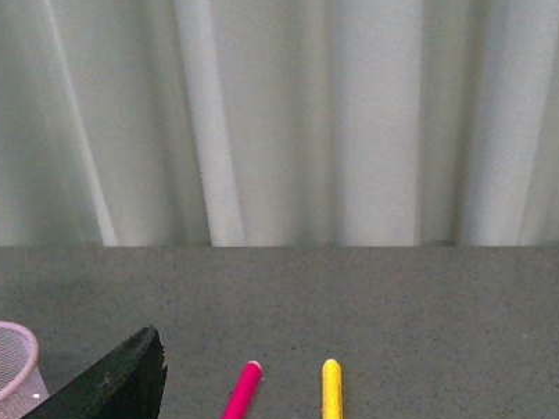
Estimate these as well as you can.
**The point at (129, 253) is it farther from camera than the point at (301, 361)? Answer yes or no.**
Yes.

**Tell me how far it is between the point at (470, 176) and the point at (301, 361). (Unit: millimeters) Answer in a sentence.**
A string stretched from the point at (470, 176) to the point at (301, 361) would measure 303 mm.

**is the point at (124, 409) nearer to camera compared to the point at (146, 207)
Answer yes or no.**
Yes.

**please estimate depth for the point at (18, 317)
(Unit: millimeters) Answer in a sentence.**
The point at (18, 317) appears at a camera distance of 571 mm.

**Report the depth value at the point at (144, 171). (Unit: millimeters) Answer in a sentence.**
The distance between the camera and the point at (144, 171) comes out to 654 mm.

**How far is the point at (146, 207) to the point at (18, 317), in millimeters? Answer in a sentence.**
Taking depth into account, the point at (146, 207) and the point at (18, 317) are 181 mm apart.

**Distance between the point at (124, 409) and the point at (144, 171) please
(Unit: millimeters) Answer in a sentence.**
The 3D distance between the point at (124, 409) and the point at (144, 171) comes to 587 mm.

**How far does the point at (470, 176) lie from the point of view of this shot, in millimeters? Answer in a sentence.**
From where the picture was taken, the point at (470, 176) is about 626 mm away.

